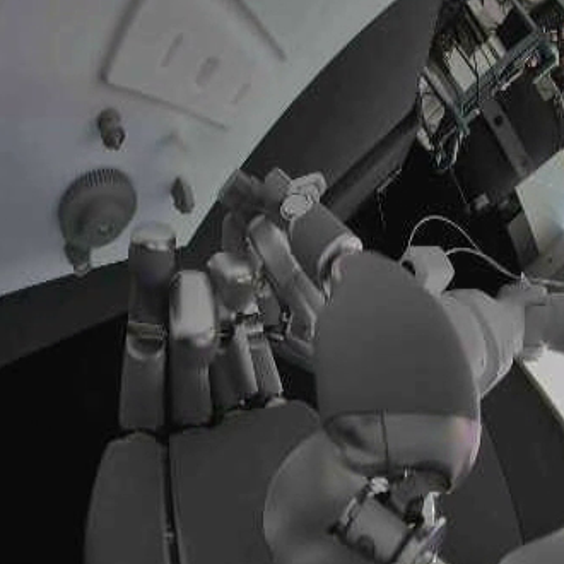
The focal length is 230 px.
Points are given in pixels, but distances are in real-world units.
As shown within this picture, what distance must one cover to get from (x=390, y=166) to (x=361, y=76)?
1.056m

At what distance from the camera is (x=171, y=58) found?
0.092 m

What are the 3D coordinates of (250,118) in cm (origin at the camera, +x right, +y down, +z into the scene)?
(-2.9, -11.8, 18.8)

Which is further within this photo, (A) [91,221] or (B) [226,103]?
(B) [226,103]

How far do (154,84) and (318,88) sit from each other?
17.7 centimetres

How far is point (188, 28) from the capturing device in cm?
8.4

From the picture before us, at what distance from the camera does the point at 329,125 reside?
11.90 inches

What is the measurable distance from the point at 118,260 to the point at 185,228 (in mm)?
88

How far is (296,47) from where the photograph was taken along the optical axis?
0.469ft

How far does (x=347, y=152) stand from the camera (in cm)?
46.5

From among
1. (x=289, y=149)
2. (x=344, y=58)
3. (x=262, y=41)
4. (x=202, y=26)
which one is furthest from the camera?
(x=289, y=149)

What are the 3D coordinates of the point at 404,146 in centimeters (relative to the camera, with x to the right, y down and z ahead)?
(54.2, -48.0, 86.5)

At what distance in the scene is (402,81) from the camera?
12.00 inches

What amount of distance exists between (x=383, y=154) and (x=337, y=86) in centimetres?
66.5

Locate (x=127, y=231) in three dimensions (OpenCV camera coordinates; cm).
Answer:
(-14.8, -3.7, 19.0)

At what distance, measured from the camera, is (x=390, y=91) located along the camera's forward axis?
0.316m

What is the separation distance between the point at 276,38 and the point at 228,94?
47 millimetres

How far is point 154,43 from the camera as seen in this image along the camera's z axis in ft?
0.258

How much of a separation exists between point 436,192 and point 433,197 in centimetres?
6.2

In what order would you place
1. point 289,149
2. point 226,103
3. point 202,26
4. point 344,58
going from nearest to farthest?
point 202,26, point 226,103, point 344,58, point 289,149

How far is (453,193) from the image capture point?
1.877 metres

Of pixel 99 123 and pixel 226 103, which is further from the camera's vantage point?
pixel 226 103

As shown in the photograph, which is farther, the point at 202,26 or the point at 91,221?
the point at 91,221
